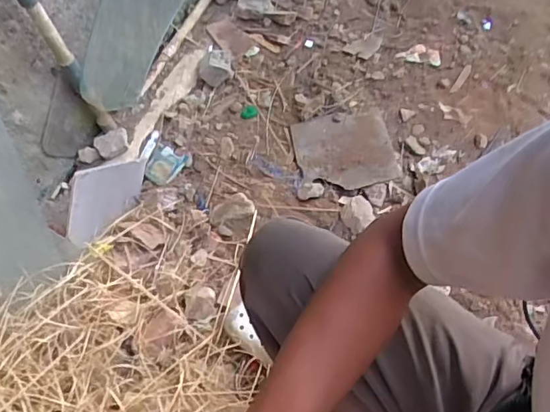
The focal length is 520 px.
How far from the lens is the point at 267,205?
1.093m

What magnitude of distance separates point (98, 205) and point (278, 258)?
0.665 m

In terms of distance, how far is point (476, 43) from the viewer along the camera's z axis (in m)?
1.341

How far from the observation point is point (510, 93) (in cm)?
121.4

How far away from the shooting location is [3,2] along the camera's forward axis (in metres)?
0.929

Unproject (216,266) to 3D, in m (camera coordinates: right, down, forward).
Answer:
(-0.112, 0.117, 1.025)

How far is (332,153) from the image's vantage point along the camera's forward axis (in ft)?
3.784

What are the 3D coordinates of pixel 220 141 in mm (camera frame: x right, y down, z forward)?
(-124, -148, 1226)

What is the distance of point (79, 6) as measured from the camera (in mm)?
1104

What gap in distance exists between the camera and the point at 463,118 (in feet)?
3.895

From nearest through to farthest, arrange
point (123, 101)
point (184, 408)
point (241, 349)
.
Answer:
point (184, 408) → point (241, 349) → point (123, 101)

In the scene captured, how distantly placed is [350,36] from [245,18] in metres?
0.286

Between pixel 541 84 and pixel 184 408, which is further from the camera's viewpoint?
pixel 541 84

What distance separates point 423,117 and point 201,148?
1.712 ft

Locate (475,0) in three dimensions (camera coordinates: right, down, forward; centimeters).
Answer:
(55.7, -57.3, 142.1)

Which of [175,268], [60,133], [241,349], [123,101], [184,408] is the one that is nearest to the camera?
[184,408]

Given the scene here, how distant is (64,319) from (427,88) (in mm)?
939

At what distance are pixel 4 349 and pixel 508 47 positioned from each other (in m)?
1.297

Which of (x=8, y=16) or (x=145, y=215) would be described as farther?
(x=145, y=215)

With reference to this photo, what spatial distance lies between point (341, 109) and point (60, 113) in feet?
1.984

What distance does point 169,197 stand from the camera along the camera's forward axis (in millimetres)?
1143

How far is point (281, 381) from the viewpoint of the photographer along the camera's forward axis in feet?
1.264

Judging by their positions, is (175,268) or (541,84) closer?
(175,268)
